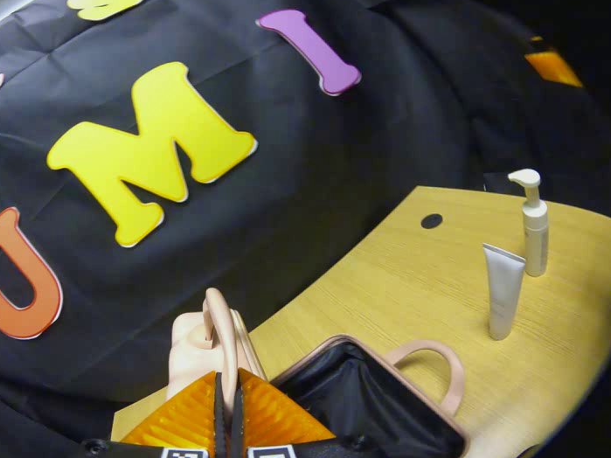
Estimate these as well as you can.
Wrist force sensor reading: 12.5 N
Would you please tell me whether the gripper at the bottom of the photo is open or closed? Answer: The gripper looks nearly closed, with its fingers close together.
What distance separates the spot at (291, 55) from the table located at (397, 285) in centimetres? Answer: 61.0 cm
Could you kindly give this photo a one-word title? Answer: Tabletop
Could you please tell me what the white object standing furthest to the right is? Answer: A pump bottle
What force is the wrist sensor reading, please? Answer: 12.5 N
